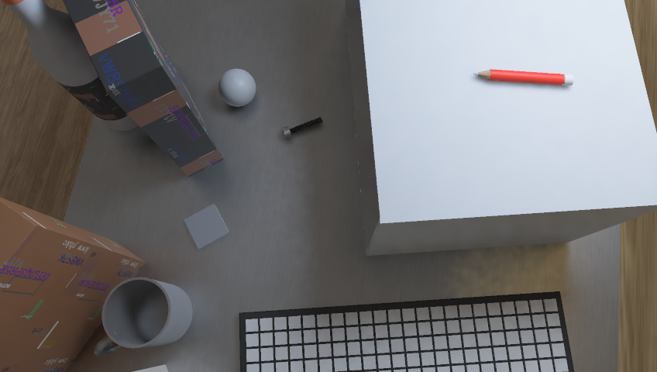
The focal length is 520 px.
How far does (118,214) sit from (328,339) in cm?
34.8

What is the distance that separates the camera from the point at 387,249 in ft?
2.248

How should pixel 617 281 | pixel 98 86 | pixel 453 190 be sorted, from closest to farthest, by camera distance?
pixel 453 190 < pixel 98 86 < pixel 617 281

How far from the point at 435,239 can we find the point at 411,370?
18.1 centimetres

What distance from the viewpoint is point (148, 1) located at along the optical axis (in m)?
0.841

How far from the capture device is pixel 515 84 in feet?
1.764

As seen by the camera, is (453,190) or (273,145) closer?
(453,190)

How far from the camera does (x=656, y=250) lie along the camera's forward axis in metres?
0.642

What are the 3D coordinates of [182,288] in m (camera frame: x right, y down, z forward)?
(-0.202, 0.142, 0.721)

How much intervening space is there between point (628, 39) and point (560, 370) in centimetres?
41.2

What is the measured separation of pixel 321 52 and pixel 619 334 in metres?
0.584

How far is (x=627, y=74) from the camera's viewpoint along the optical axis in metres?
0.539

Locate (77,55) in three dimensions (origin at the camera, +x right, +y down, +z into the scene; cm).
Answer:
(-28.8, -15.0, 59.7)

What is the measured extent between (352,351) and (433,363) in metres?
0.106

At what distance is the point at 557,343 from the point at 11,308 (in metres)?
0.637

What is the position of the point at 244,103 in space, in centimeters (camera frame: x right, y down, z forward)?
(-12.3, -12.1, 76.4)

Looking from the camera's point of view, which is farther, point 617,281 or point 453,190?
point 617,281

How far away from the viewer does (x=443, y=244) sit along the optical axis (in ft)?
2.199

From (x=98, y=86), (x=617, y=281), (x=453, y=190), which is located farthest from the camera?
(x=617, y=281)

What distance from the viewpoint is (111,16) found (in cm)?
50.6

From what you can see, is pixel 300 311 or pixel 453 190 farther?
pixel 300 311

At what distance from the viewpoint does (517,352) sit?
0.678 metres

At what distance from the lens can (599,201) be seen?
504 millimetres
